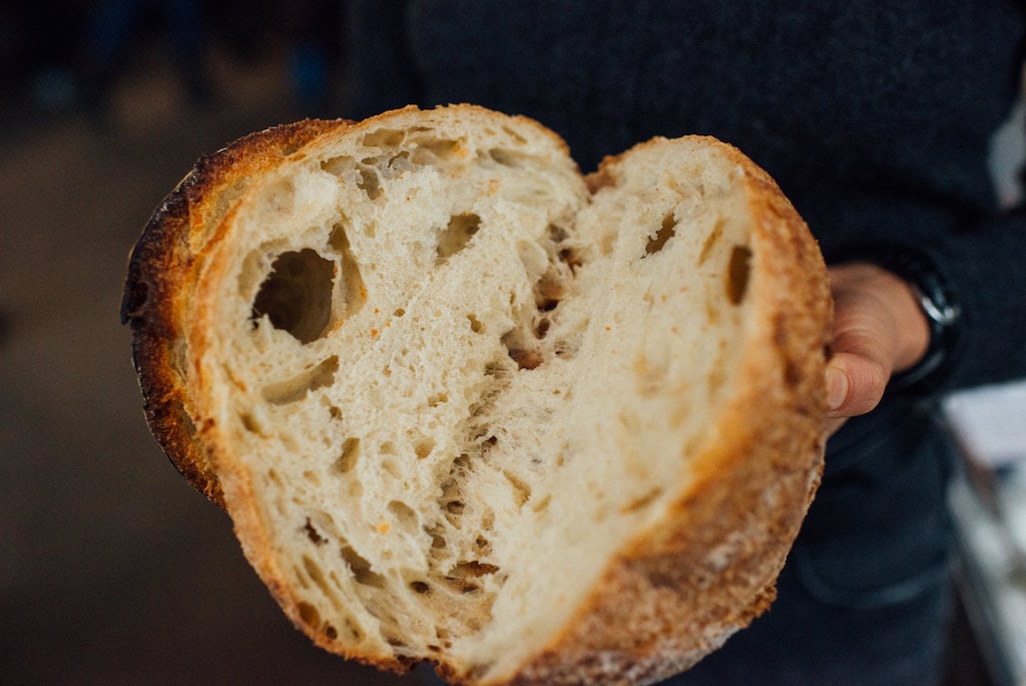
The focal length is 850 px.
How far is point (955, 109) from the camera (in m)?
0.355
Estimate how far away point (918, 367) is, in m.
0.361
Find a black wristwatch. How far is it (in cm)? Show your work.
Location: (930, 307)
Edge pixels: (902, 247), (936, 384)
Size in pixels = √((936 - 902)² + (384 - 247)²) = 141 px
True size ≈ 6.0 cm
Distance = focal length · true size / size in pixels = 850 · 6.0 / 141 = 36.2 cm
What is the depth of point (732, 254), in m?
0.247
